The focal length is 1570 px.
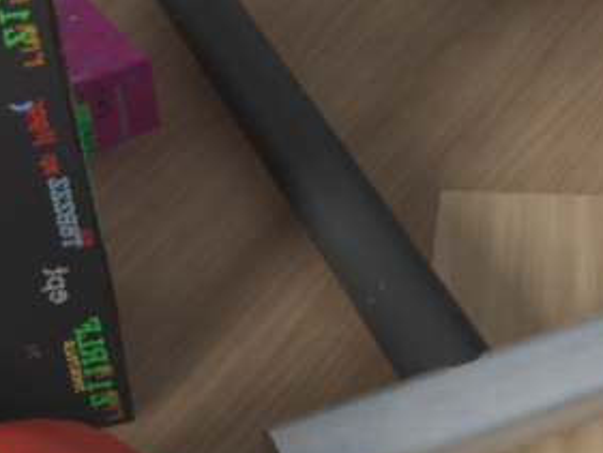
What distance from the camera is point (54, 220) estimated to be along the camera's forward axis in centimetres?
38.4

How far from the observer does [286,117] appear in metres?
0.494

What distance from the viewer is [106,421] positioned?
0.430 metres

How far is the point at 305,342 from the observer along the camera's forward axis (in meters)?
0.452

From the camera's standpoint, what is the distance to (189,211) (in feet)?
1.651
